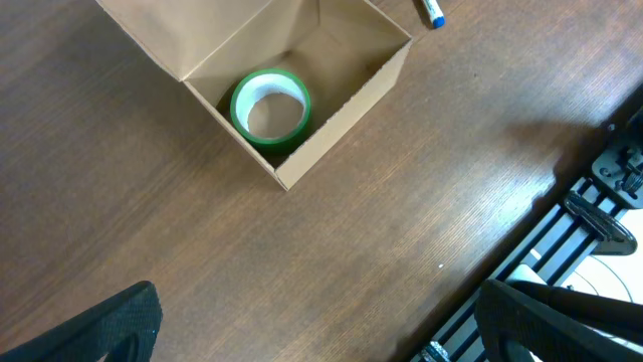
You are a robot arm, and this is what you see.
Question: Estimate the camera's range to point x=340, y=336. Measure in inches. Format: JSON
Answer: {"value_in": 14.3}

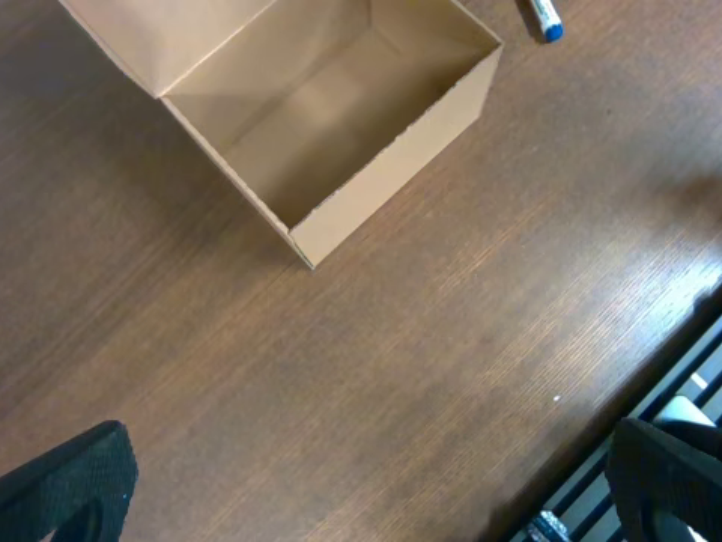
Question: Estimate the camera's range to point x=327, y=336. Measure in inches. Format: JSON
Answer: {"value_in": 15.3}

